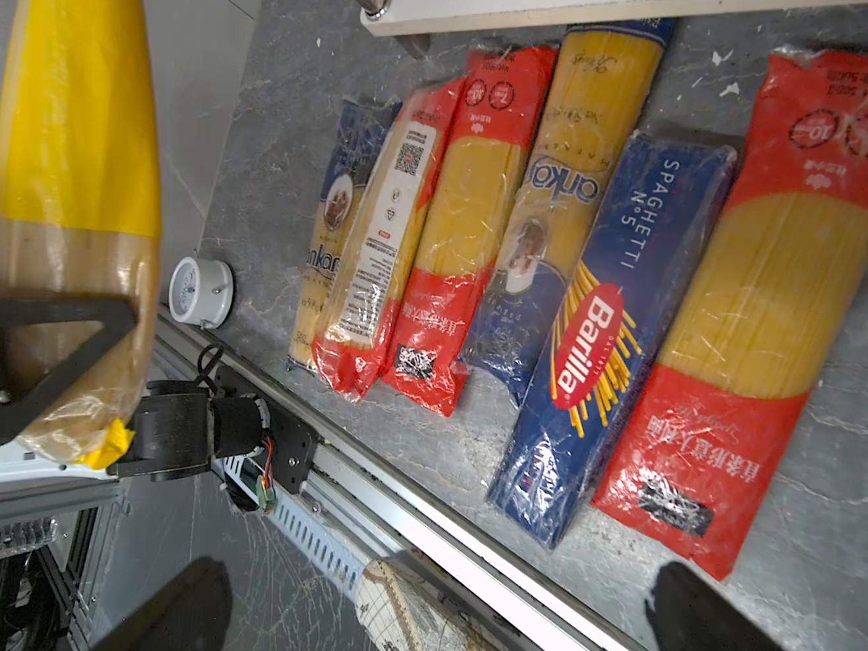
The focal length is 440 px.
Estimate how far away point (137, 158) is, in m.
0.230
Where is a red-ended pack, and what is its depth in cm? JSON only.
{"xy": [508, 81], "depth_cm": 34.7}
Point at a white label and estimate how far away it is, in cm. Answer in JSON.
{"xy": [403, 176], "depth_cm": 38.2}
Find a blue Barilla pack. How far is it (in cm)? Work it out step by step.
Pixel: (670, 185)
Edges: (528, 530), (686, 144)
Size in the image = √((686 − 528)² + (530 − 144)²) = 417 px
Real size ≈ 25.8 cm
Depth = focal length × real size ÷ size in the image = 440 × 25.8 ÷ 417 = 27.2 cm
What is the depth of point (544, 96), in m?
0.347
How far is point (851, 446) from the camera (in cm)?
25.1
